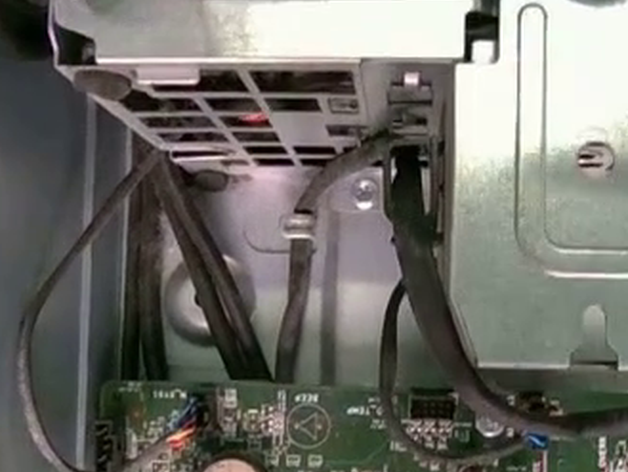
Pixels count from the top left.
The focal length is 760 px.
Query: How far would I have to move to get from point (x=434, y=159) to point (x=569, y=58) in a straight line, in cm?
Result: 3.1
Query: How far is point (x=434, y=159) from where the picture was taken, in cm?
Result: 14.7
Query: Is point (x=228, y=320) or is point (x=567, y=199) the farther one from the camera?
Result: point (x=228, y=320)
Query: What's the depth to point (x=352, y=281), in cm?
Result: 22.6
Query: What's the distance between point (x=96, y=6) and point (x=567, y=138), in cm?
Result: 8.7
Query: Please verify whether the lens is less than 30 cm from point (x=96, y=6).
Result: yes
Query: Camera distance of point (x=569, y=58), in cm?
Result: 13.0
